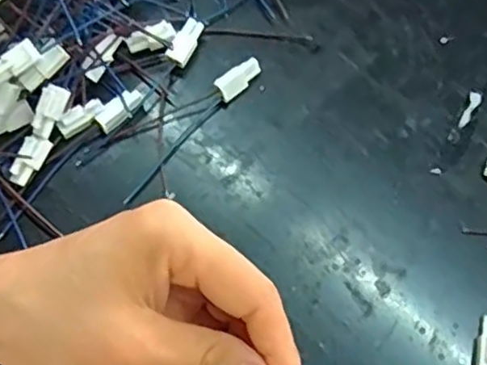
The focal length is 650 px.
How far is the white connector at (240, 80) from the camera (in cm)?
32.6
